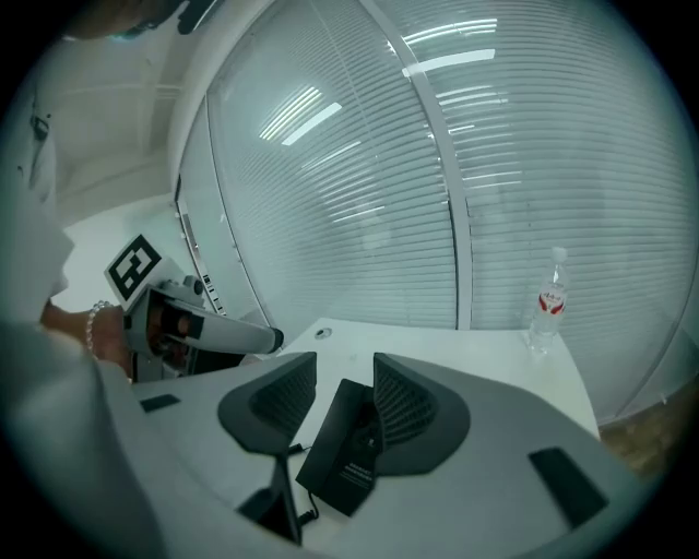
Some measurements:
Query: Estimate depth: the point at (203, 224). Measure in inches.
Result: 42.8 inches.
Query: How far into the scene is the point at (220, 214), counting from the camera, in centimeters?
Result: 88.9 centimeters.
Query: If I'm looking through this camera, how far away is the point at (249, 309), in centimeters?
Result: 108.5 centimeters.
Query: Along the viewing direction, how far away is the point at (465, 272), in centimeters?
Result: 35.1 centimeters.
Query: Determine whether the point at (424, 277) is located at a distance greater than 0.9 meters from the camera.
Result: No.
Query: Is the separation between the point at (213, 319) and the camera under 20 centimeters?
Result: Yes.
